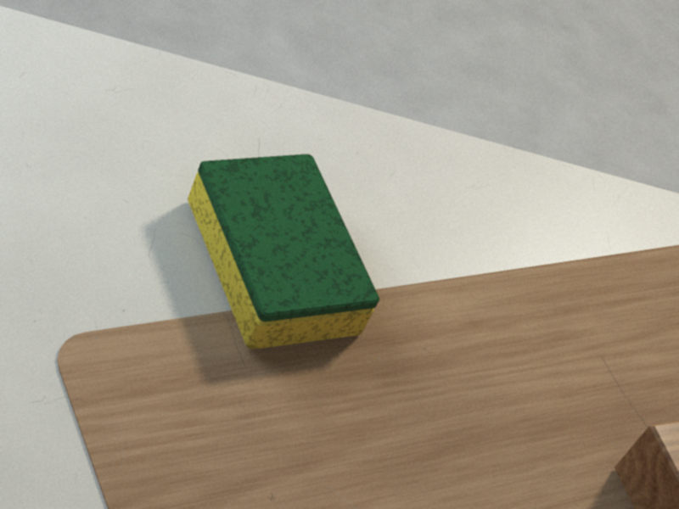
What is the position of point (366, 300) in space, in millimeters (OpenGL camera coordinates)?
(11, -20, -636)

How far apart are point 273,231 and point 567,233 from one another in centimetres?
17.5

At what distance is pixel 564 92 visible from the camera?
6.472 feet

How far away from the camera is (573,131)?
1.925 metres

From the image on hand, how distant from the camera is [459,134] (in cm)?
76.9

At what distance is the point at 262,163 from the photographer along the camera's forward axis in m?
0.670

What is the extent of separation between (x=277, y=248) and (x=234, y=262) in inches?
0.76

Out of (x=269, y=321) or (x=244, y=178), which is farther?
(x=244, y=178)

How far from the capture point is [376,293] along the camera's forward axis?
64.1 cm

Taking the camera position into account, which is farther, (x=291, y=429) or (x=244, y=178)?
(x=244, y=178)

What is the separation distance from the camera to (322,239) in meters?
0.651

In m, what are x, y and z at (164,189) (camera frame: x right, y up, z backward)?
(-0.080, 0.030, -0.679)

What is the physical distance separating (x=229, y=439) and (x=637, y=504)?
181 millimetres

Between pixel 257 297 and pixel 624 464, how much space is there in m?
0.177

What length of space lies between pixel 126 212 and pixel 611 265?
9.63 inches

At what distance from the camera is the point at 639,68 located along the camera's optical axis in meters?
2.061

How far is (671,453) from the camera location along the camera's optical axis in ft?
2.038

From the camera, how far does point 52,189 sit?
25.91 inches

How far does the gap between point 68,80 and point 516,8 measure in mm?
1430

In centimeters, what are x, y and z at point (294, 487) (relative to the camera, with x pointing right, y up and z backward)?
(-1.8, -9.4, -59.6)
